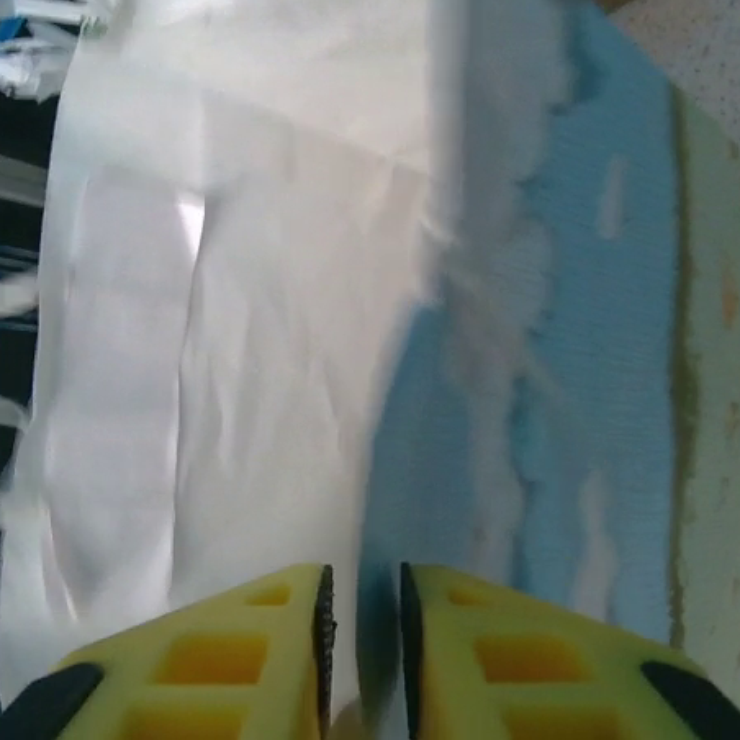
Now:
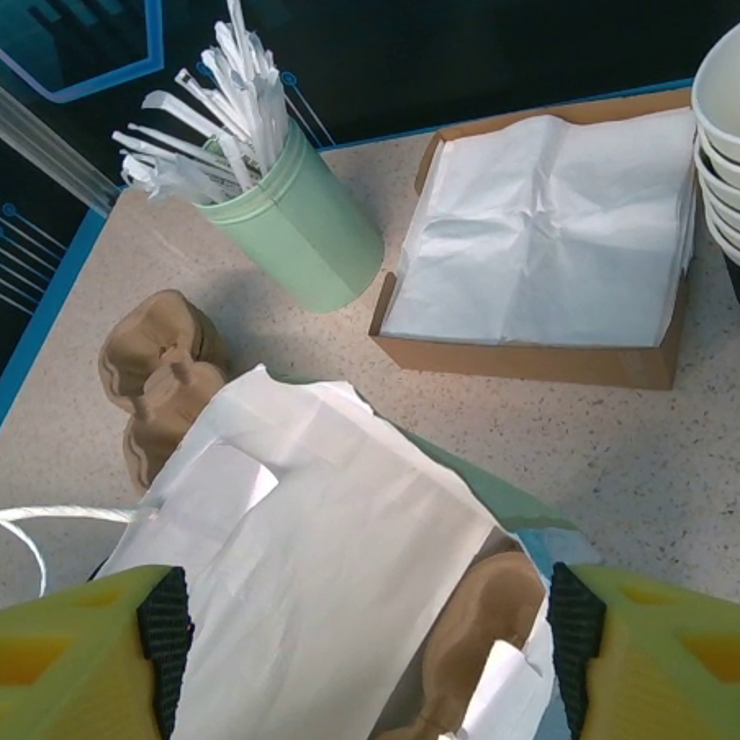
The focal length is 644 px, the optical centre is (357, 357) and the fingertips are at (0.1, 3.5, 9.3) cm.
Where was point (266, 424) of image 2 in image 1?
[146, 139]
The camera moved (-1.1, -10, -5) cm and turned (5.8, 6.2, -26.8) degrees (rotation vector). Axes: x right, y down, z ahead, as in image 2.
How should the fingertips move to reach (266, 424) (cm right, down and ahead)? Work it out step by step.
In image 1: (146, 139)
Lens distortion: small
Corrected for the turn = (146, 139) rotated by (-5.8, -6.2, 26.8) degrees = (185, 115)
Disparity in y = 115 - 424 = -309 px
Pixels from centre = 115 - 357 = -242 px
Depth = (focal length × move down - pixels from centre × move ahead) / disparity = (644 × (-10) - (-242) × (-5)) / (-309) = (-6440 - 1210) / (-309) = -7650 / (-309) = 24.8 cm
Right of the camera = (x - centre x) × depth / focal length = (266 - 357) × 24.8 / 644 = -3.5 cm
Down from the camera = (y - centre y) × depth / focal length = (424 - 357) × 24.8 / 644 = 2.6 cm
Offset = (right, down, depth) - fingertips = (-3.5, 2.6, 24.8) - (0.1, 3.5, 9.3) = (-3.6, -0.9, 15.5) cm
Would the fingertips close on that exact spot? no
